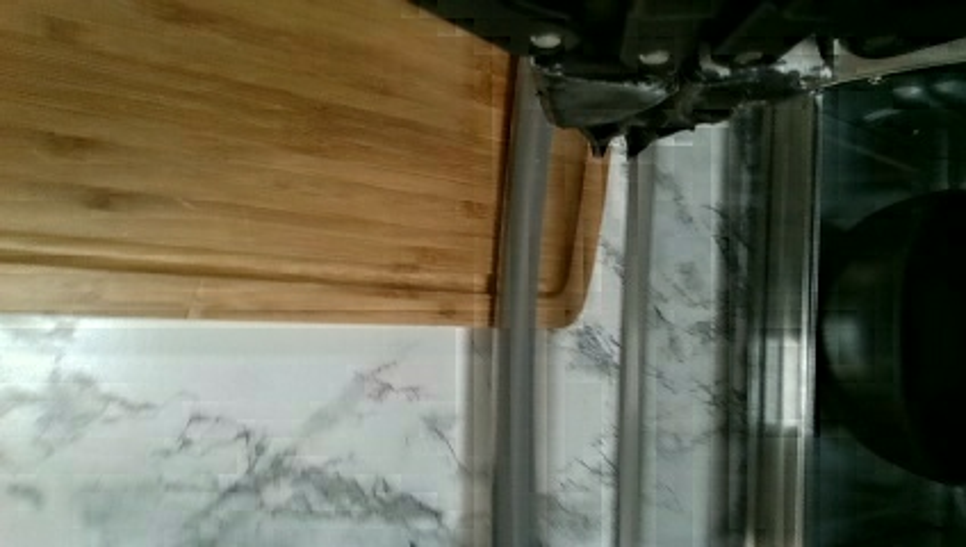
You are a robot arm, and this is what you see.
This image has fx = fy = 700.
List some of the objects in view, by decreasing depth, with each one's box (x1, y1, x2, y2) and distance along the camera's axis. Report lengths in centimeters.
black glass stove: [807, 66, 966, 547], 47.7 cm
gray metal bar: [743, 96, 818, 547], 40.0 cm
gray metal bar: [615, 148, 654, 547], 37.4 cm
black pot: [820, 191, 966, 483], 36.0 cm
gray metal bar: [492, 59, 551, 547], 28.9 cm
wooden cutting board: [0, 0, 606, 326], 25.9 cm

